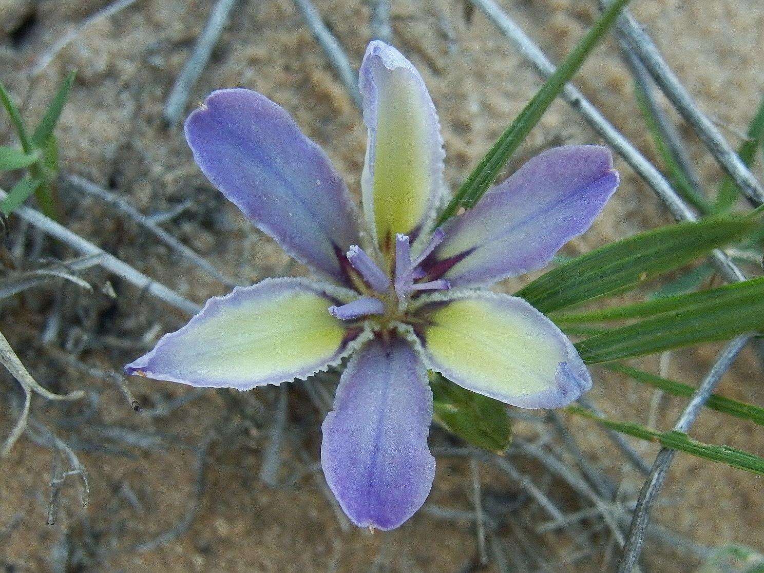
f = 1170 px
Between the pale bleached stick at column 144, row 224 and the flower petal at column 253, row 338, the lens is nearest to the flower petal.
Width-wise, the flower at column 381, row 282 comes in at 5.1 cm.
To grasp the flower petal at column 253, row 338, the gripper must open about 1.0 cm.
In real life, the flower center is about 1.5 cm long.
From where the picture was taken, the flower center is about 13.1 cm away.
